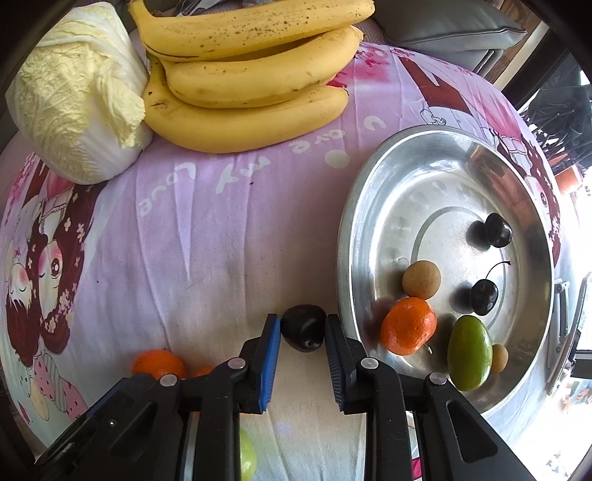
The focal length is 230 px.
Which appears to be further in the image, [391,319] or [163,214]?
[163,214]

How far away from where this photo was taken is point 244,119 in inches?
5.35

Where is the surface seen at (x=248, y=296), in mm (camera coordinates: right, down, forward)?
(-33, 23, 140)

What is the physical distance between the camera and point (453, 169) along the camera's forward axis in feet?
0.511

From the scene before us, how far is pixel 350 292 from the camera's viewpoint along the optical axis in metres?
0.113

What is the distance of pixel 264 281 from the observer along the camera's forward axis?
14.2cm

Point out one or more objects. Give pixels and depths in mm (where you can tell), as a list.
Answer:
- orange mandarin (408, 325): 112 mm
- larger (421, 279): 127 mm
- green oval fruit (469, 357): 112 mm
- smaller (500, 357)
- dark plum-like fruit (304, 326): 121 mm

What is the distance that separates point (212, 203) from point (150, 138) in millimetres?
101

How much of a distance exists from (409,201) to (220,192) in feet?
0.459

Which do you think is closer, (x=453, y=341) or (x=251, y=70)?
(x=251, y=70)

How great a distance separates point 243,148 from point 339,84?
126 mm

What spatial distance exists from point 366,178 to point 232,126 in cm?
10.0

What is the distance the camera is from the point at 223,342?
0.444 feet

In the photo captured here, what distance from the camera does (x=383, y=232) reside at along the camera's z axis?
14.8cm

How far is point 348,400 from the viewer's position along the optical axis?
0.067m

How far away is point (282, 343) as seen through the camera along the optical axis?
0.445 ft

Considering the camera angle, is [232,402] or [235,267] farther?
[235,267]

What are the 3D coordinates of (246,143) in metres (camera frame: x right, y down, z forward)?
(-0.040, -0.087, 0.149)
